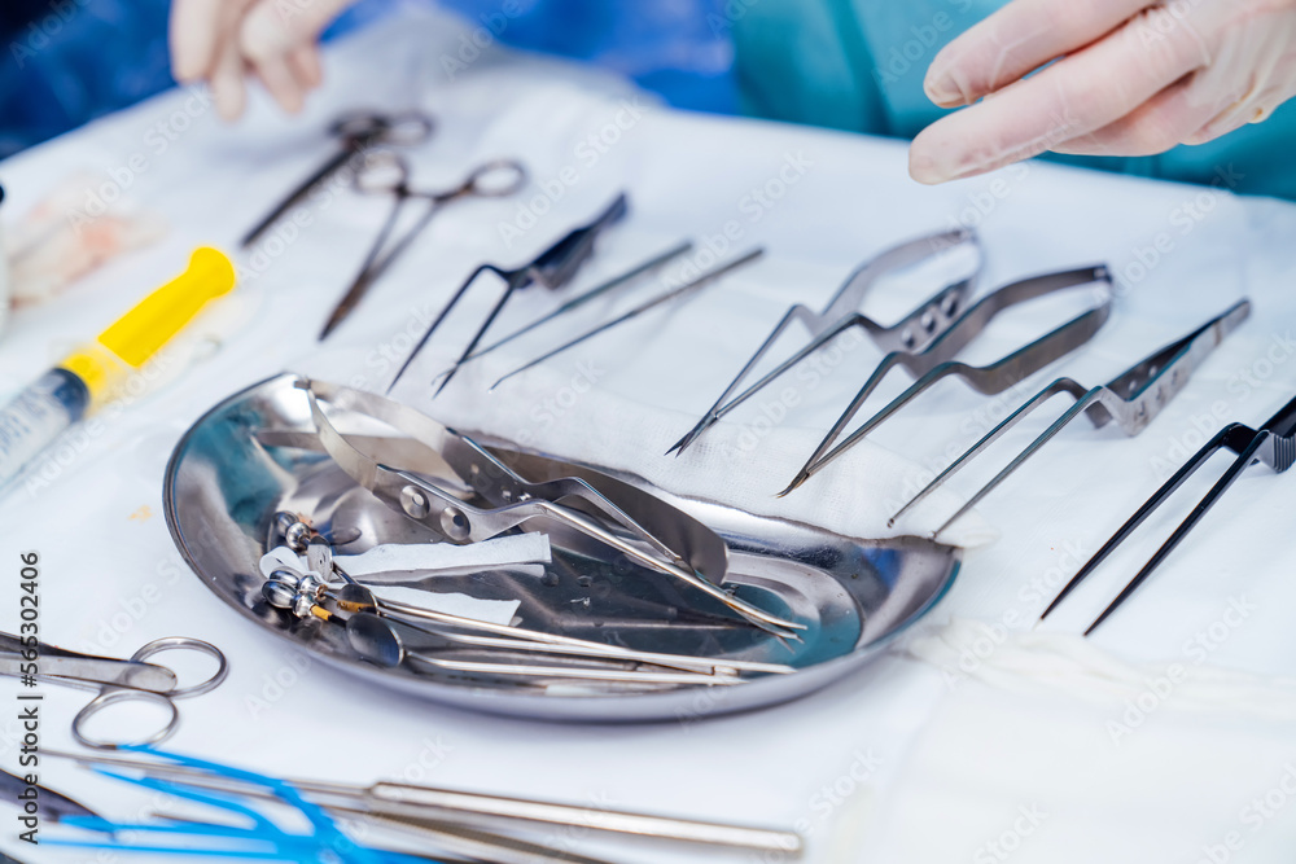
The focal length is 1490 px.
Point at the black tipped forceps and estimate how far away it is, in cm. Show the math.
Pixel: (1102, 402)
Endpoints: (887, 523), (1249, 314)
Size in the image = √((1249 - 887)² + (523 - 314)²) = 418 px
Actual size ≈ 13.1 cm
Distance = focal length · actual size / size in the image = 1490 · 13.1 / 418 = 46.7 cm
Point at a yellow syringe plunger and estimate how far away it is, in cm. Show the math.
Pixel: (152, 321)
Endpoints: (82, 380), (228, 259)
Size in the image = √((228 - 82)² + (380 - 259)²) = 190 px
Actual size ≈ 6.8 cm
Distance = focal length · actual size / size in the image = 1490 · 6.8 / 190 = 53.3 cm
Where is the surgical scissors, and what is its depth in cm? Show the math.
Pixel: (399, 189)
Endpoints: (319, 337), (516, 161)
Size in the image = √((516 - 319)² + (337 - 161)²) = 264 px
Actual size ≈ 11.3 cm
Distance = focal length · actual size / size in the image = 1490 · 11.3 / 264 = 63.8 cm
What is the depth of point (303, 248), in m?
0.607
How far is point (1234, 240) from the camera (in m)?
0.550
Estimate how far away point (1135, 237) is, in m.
0.560
